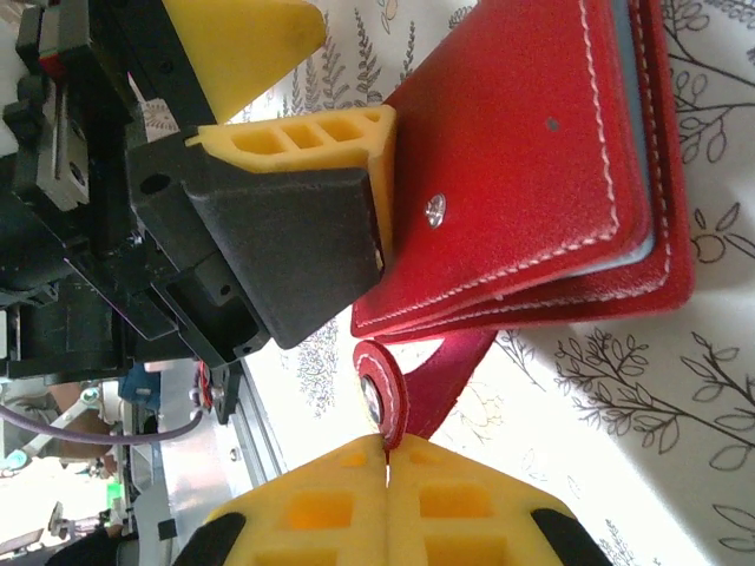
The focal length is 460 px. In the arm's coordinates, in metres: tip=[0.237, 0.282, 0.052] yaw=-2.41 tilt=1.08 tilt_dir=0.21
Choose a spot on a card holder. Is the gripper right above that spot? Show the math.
Card holder: pixel (540, 201)
Going straight down, the gripper lands at: (526, 424)
Offset right in the picture ≈ 0.026 m
Offset up in the picture ≈ 0.050 m
Picture right, in the arm's axes = (cos(yaw), sin(yaw)) = (cos(-2.41), sin(-2.41)) = (-0.744, -0.668)
Picture up, in the arm's axes = (-sin(yaw), cos(yaw)) = (0.668, -0.744)
Move = offset right × picture right + offset up × picture up = 0.026 × (-0.744, -0.668) + 0.050 × (0.668, -0.744) = (0.014, -0.055) m
New position = tip + move = (0.237, 0.282) + (0.014, -0.055) = (0.251, 0.227) m
Distance to move = √(0.014² + (-0.055)²) = 0.057 m
Lined up (within 0.02 m)? 0.057 ≥ 0.02, so no
